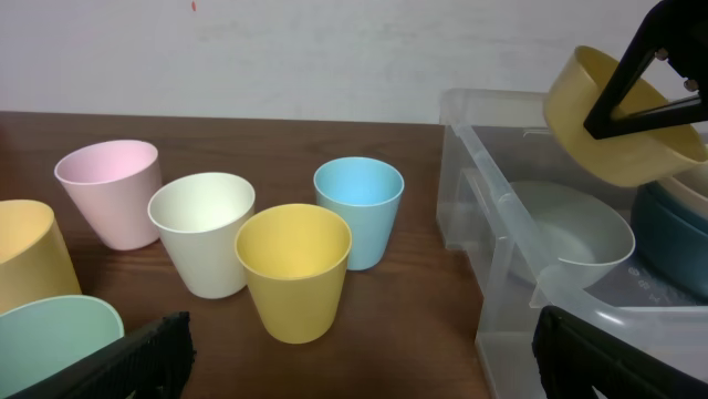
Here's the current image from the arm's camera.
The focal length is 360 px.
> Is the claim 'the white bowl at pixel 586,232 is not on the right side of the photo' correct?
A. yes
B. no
B. no
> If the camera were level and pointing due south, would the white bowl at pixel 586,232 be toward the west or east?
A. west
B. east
A. west
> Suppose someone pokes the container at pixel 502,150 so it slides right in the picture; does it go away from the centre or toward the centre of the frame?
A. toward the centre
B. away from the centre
B. away from the centre
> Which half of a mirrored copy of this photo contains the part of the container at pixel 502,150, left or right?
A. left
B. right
A. left
